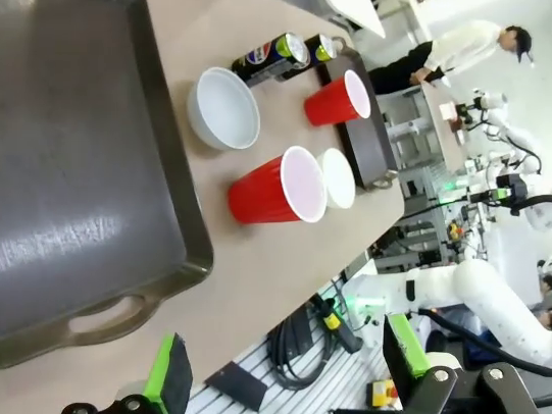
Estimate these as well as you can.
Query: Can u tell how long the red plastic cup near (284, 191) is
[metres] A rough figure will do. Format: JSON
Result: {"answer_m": 0.13}
